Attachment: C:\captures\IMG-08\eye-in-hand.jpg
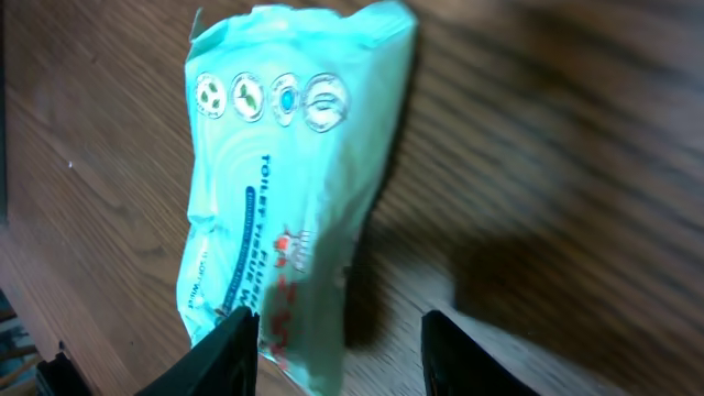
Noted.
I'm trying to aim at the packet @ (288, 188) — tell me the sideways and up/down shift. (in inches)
left: 0.6, then up: 1.3
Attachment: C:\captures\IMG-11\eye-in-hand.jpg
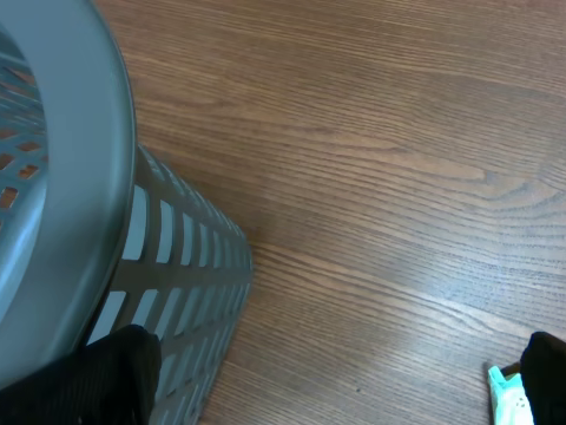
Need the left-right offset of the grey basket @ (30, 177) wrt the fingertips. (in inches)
left: 10.0
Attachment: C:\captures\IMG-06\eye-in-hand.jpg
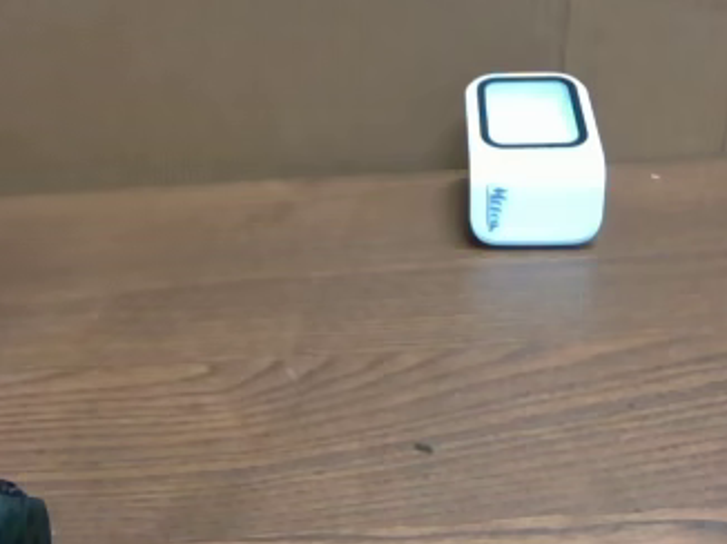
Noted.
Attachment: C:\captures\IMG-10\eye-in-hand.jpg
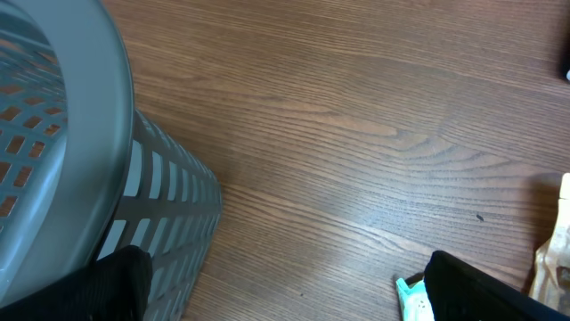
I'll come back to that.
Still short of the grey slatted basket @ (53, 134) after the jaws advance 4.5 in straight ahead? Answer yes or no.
Yes
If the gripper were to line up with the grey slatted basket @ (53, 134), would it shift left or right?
left
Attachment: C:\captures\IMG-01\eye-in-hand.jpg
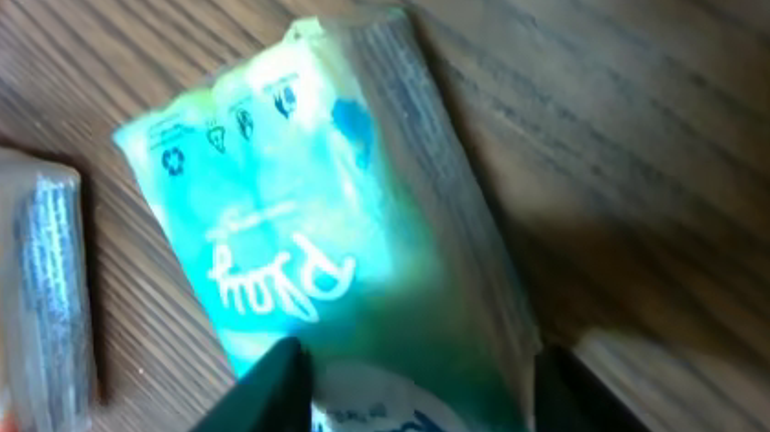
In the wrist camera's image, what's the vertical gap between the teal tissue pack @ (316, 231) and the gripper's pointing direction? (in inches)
up: 1.0
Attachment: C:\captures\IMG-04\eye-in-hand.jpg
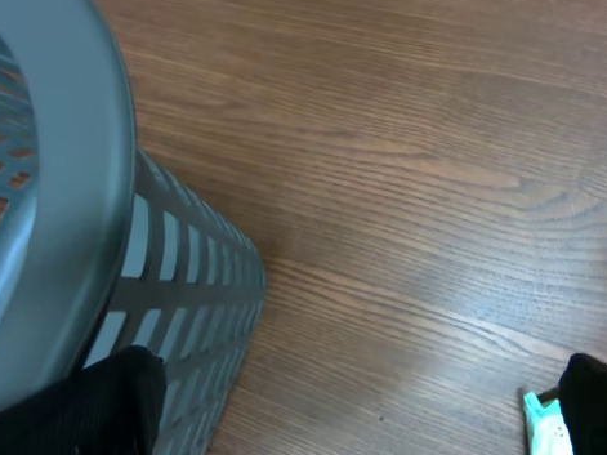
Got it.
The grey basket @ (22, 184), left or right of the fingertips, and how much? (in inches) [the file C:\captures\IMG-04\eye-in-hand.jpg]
left: 9.5
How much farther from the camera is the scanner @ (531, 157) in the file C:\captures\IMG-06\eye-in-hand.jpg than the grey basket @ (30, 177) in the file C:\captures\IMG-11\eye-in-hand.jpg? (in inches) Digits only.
6.7
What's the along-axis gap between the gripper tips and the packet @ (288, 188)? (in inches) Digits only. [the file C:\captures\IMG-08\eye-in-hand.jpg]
0.6
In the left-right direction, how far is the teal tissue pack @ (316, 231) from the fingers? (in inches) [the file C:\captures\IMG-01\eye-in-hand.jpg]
left: 0.7
